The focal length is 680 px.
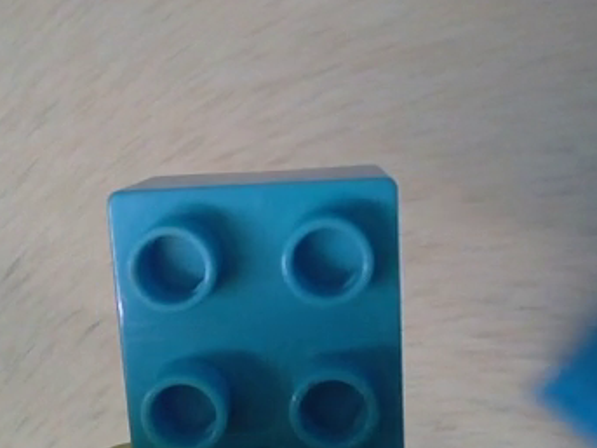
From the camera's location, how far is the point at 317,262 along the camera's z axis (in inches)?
3.01

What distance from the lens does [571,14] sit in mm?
293

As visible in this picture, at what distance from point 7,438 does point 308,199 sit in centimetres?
26.7

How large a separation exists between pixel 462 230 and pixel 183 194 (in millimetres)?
212

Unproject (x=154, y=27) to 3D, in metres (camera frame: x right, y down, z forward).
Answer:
(-0.074, -0.100, 0.345)

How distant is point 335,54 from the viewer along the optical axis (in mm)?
314

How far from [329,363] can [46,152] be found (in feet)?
0.965

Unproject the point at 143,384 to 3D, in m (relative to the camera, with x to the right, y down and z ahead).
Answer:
(-0.018, 0.019, 0.078)

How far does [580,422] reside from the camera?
0.191 metres

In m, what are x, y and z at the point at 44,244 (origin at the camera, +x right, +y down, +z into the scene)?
(-0.121, 0.010, 0.317)

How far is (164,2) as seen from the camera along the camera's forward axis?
0.349 metres

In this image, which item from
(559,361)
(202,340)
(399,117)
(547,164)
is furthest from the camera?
(399,117)

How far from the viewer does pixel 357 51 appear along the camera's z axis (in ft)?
1.024

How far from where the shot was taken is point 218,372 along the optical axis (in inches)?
3.05

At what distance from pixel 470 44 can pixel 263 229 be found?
9.84 inches

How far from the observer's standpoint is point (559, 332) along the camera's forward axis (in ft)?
0.829

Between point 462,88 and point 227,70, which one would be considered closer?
point 462,88

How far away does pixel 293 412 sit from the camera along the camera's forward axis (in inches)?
2.94

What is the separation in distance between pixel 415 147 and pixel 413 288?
61 mm

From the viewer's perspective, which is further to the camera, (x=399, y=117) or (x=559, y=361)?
(x=399, y=117)

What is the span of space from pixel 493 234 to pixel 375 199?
0.676ft

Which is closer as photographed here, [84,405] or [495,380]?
[495,380]

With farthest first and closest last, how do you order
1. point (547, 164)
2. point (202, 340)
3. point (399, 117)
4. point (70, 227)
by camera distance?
point (70, 227) → point (399, 117) → point (547, 164) → point (202, 340)
